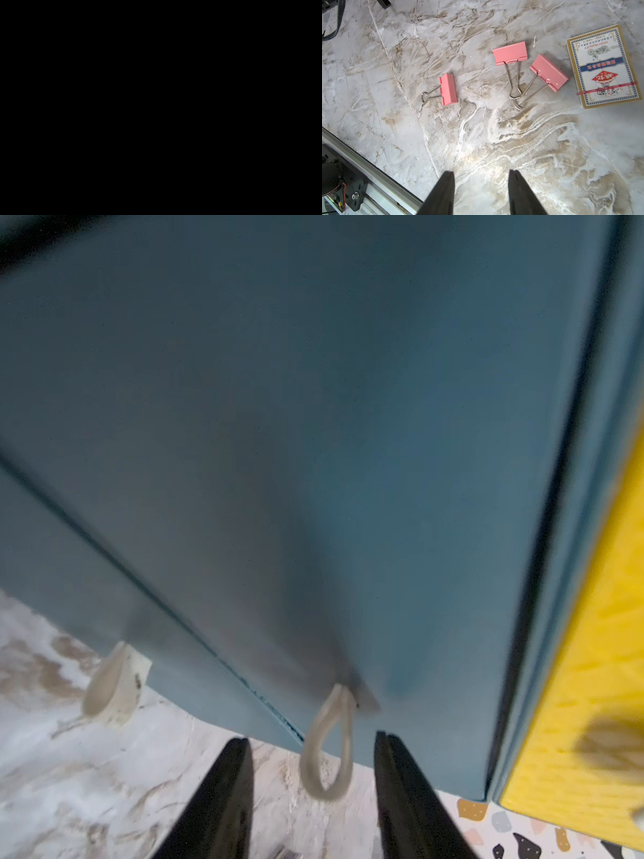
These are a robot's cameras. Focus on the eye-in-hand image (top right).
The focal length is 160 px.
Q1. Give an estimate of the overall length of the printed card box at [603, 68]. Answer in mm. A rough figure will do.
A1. 86 mm

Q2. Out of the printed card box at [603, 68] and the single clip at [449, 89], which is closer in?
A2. the printed card box

